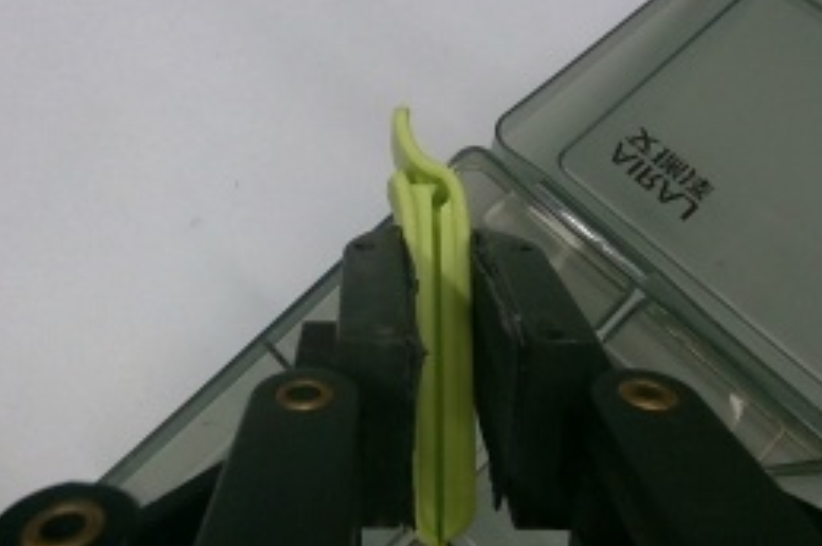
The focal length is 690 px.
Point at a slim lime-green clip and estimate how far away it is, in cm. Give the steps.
Location: (430, 207)
Edges: (424, 155), (456, 534)
Span in the image = sqrt((456 - 424)**2 + (534 - 155)**2) = 380 px
Physical span ~ 4.8 cm
Depth = focal length * physical span / span in the image = 690 * 4.8 / 380 = 8.7 cm
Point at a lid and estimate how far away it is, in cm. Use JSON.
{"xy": [788, 141], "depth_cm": 18.9}
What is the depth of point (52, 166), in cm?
21.3
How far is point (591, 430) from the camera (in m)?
0.07
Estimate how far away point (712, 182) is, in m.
0.18
